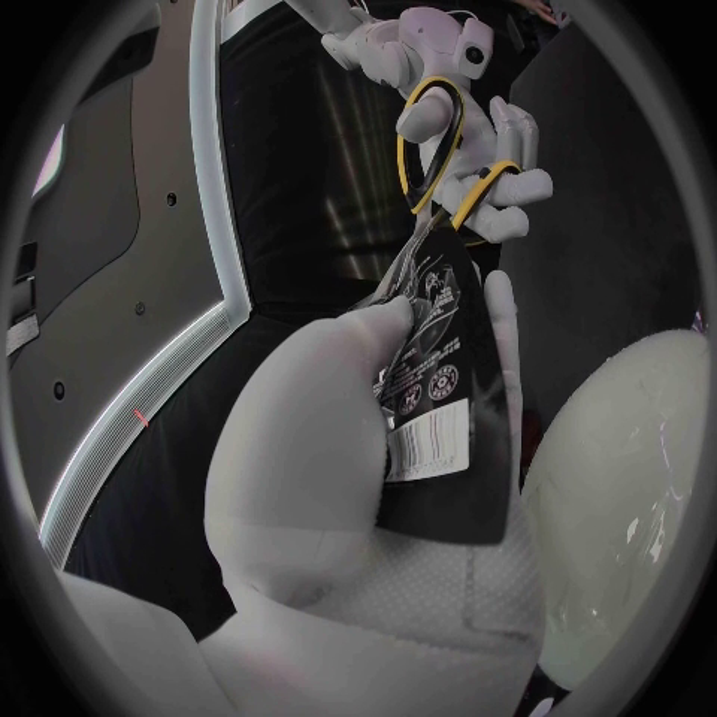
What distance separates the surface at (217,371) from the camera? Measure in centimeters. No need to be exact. ~107 centimeters
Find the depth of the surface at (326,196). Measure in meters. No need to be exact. ~0.94 meters
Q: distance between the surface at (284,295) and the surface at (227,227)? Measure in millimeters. ~559 millimeters
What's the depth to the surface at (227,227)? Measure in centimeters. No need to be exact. ~109 centimeters
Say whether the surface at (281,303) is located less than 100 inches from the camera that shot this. Yes
